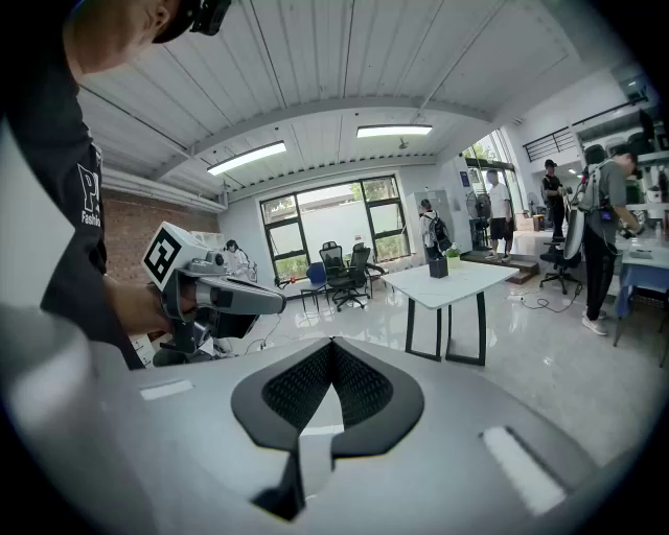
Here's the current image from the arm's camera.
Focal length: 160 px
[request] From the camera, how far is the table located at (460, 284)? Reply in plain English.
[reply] 0.72 meters or so.
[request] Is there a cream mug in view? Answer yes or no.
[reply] No
